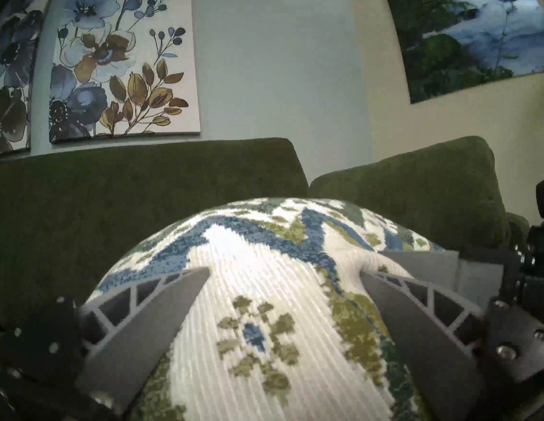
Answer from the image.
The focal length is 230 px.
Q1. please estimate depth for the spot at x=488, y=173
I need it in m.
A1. About 0.354 metres.

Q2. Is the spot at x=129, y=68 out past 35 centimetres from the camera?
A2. Yep.

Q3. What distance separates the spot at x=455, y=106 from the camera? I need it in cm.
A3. About 109.3 centimetres.

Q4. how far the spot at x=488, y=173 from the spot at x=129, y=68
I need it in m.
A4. About 1.222 metres.

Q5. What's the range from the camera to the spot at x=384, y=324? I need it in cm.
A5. About 8.5 centimetres.

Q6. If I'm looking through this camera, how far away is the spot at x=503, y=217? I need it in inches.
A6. About 12.0 inches.

